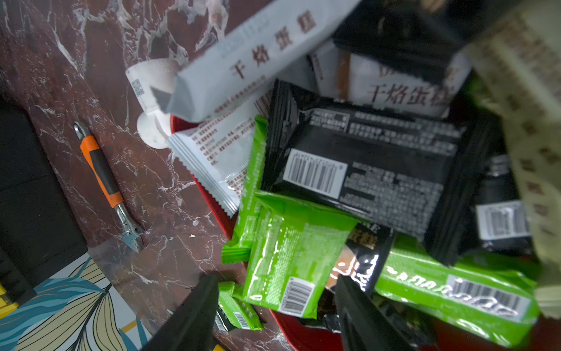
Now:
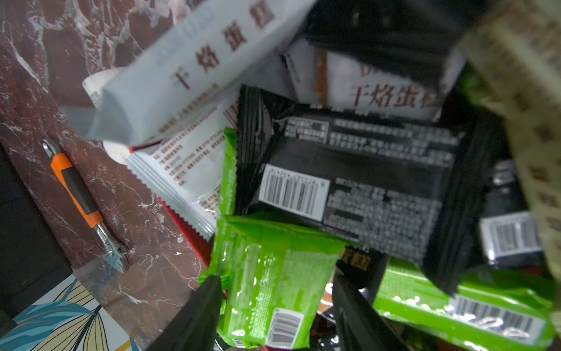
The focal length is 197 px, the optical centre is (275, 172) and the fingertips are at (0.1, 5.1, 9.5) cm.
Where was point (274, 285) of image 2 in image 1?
[292, 255]
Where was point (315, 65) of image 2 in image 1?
[338, 65]
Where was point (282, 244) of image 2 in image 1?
[302, 218]
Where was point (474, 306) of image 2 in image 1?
[469, 286]
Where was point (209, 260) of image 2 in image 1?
[232, 233]
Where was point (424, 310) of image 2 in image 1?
[422, 290]
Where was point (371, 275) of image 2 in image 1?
[377, 253]
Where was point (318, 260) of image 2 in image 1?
[332, 234]
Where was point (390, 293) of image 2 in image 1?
[392, 274]
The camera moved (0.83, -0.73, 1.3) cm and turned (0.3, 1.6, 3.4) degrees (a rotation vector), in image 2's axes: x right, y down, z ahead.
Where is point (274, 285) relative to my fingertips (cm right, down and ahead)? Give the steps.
In image 1: (292, 255)
Lens distortion: small
Corrected for the turn = (292, 255) rotated by (-0.3, -1.6, -3.4) degrees = (291, 255)
Parallax in y = 255 - 285 = -30 px
Pixels from centre = 255 - 172 = 83 px
Depth = (focal length · move down - pixels from centre · move ahead) / parallax = (197 · (-0.73) - 83 · 1.3) / (-30) = (-143.81 - 107.9) / (-30) = -251.71 / (-30) = 8.4 cm
Right of the camera ≈ 0.0 cm
Down from the camera ≈ 4.5 cm
Offset = (right, down, depth) - fingertips = (0.0, 4.5, 8.4) - (0.1, 5.1, 9.5) = (-0.1, -0.6, -1.1) cm
Is that point where the fingertips would close? maybe
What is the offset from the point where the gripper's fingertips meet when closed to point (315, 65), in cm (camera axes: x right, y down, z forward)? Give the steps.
In image 1: (338, 65)
Lens distortion: small, but non-square pixels can throw off triangulation
Depth by eye ≈ 8.7 cm
Right of the camera ≈ 1.8 cm
Down from the camera ≈ -4.4 cm
Offset = (right, down, depth) - fingertips = (1.8, -4.4, 8.7) - (0.1, 5.1, 9.5) = (1.7, -9.5, -0.8) cm
Is that point where the fingertips would close? no
